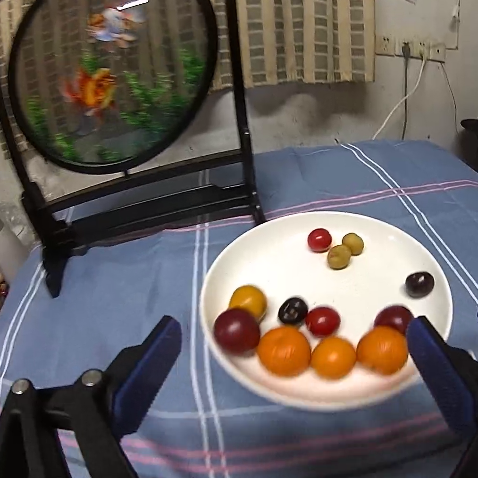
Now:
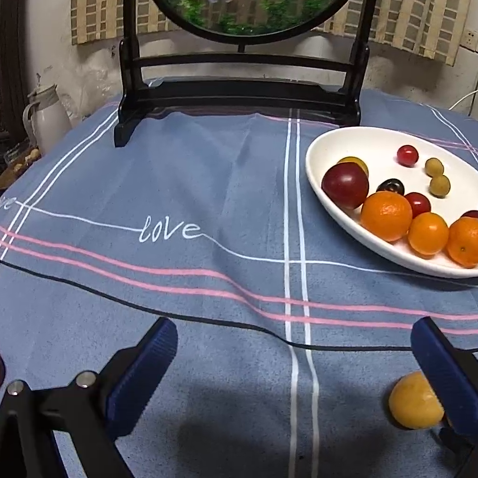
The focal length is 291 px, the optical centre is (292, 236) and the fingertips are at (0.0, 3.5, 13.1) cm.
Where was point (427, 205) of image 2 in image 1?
[334, 319]
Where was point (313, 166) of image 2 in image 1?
[208, 307]
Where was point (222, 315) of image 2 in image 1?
[154, 475]
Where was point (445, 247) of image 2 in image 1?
[358, 363]
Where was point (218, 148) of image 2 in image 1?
[129, 294]
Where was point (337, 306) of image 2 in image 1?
[251, 451]
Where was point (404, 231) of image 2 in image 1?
[305, 364]
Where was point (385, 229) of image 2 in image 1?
[284, 368]
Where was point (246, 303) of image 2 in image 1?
[171, 464]
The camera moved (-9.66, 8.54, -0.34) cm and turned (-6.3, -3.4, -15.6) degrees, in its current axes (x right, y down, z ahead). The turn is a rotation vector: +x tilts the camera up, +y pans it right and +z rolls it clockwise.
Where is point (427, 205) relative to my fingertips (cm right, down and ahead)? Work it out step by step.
Same point in image 1: (334, 319)
Lens distortion: too large to triangulate
Depth ~ 25.6 cm
Right of the camera ~ 12.9 cm
Down from the camera ~ -2.9 cm
From the fingertips = (right, down, depth) - fingertips = (12.9, -2.9, 25.6) - (0.0, 3.5, 13.1) = (12.9, -6.4, 12.5) cm
Would closing now pinch that exact spot? no
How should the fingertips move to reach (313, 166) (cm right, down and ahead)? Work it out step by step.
Same point in image 1: (208, 307)
Lens distortion: small
Without the rotation = (208, 307) rotated by (6.3, 3.4, 15.6) degrees = (216, 251)
Parallax in x = 216 - 313 = -97 px
Pixels from centre = 216 - 292 = -76 px
Depth = (focal length * move right - pixels from centre * move ahead) / parallax = (291 * (-9.66) - (-76) * (-0.34)) / (-97) = (-2811.06 - 25.84) / (-97) = -2836.9 / (-97) = 29.2 cm
Right of the camera ~ 2.1 cm
Down from the camera ~ -7.2 cm
From the fingertips = (right, down, depth) - fingertips = (2.1, -7.2, 29.2) - (0.0, 3.5, 13.1) = (2.1, -10.7, 16.1) cm
Would closing now pinch that exact spot? no
